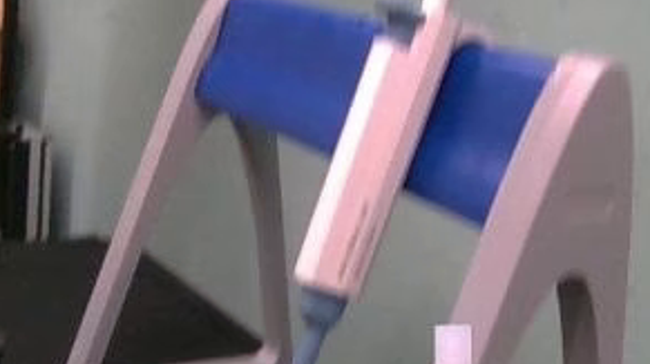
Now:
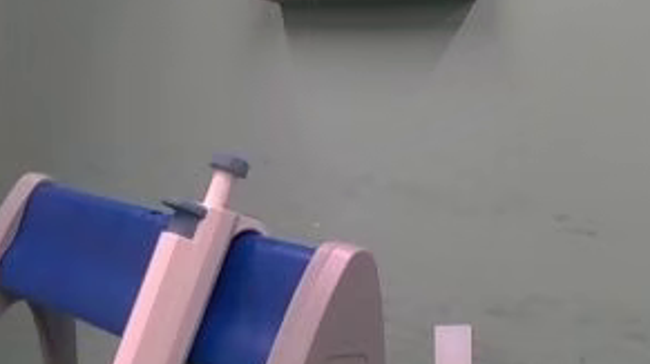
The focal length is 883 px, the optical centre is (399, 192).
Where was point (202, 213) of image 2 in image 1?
[420, 19]
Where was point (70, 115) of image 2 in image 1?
out of view
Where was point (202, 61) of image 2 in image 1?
out of view
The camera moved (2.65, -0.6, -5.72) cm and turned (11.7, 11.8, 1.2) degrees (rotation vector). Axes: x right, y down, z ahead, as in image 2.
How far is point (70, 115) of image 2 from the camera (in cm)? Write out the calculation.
Same point in image 1: out of view, so can't triangulate
Depth by eye ≈ 120.5 cm
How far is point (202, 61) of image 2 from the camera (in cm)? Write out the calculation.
Same point in image 1: out of view, so can't triangulate
Depth by eye ≈ 104.8 cm
